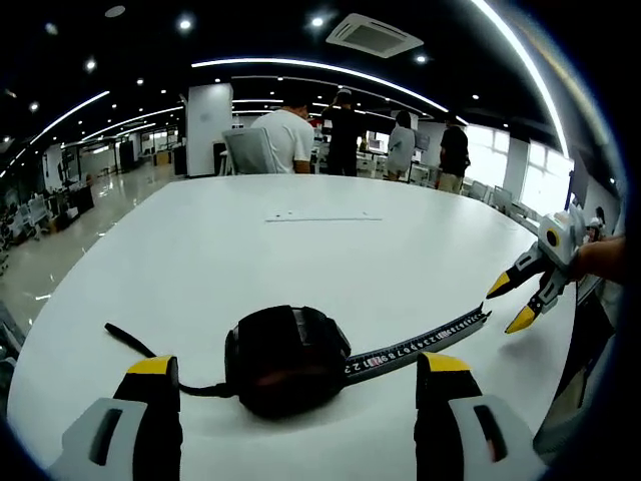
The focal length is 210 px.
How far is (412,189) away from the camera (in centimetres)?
87.5

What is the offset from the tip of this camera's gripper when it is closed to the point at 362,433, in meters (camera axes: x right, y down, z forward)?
(0.036, 0.082, 0.002)

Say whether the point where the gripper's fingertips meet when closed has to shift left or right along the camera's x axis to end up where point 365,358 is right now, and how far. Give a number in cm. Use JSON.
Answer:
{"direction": "right", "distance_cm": 4.7}

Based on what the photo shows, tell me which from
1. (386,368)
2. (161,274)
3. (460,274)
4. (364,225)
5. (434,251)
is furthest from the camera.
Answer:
(364,225)

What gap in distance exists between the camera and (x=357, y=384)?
0.520ft

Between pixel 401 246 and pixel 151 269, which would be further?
pixel 401 246

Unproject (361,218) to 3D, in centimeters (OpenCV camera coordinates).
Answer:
(11.6, -8.0, 47.9)

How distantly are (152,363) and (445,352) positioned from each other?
255 mm

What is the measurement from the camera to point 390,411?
0.133 metres

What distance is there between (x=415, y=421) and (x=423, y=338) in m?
0.098

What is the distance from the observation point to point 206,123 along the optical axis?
3833 mm

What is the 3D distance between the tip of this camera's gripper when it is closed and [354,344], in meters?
0.096

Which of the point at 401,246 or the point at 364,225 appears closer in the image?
the point at 401,246

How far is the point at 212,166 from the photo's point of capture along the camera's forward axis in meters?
4.365

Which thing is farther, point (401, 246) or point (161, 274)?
point (401, 246)

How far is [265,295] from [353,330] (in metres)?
0.111

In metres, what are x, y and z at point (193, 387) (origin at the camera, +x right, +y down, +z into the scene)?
(-0.103, 0.118, 0.139)

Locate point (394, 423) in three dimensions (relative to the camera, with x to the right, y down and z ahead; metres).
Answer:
(0.068, 0.139, 0.123)

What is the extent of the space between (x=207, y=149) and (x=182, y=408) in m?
5.304

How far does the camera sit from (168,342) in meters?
0.173

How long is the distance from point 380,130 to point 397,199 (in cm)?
546.2

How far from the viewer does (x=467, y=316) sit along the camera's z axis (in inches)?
8.71

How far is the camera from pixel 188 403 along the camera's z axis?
0.409 feet

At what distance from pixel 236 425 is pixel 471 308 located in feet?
1.042

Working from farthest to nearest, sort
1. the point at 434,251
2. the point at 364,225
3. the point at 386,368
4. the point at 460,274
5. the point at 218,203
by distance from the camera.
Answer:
the point at 218,203
the point at 364,225
the point at 434,251
the point at 460,274
the point at 386,368

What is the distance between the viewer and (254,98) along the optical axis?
4.534m

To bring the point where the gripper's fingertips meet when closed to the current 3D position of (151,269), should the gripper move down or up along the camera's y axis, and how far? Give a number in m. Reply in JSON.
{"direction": "up", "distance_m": 0.034}
